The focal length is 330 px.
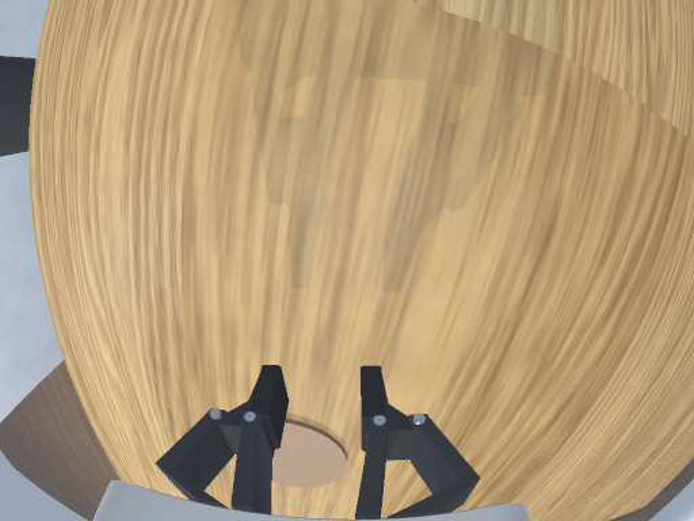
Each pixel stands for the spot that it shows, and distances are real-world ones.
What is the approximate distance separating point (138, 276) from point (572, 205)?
9.77 inches

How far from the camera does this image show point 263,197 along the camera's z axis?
0.150 metres

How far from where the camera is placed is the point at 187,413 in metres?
0.211

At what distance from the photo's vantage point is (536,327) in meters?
0.168

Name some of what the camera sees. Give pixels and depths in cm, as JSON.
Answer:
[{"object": "coaster", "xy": [308, 456], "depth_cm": 21.2}]

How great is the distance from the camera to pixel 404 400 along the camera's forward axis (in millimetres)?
191

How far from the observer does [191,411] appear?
210 millimetres

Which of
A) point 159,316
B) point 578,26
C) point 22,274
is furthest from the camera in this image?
point 22,274

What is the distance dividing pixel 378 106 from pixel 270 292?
0.106 metres

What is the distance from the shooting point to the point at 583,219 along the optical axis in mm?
143

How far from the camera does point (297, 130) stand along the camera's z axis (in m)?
0.139

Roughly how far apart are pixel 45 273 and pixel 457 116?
0.296 metres

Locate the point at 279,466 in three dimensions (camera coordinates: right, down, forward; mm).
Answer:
(-53, 162, 219)

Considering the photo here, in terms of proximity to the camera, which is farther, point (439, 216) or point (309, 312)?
point (309, 312)

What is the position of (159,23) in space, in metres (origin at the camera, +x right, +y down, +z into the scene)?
(-0.097, -0.123, 0.119)

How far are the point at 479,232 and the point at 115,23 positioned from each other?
23.0 cm

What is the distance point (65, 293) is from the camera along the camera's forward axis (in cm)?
18.1
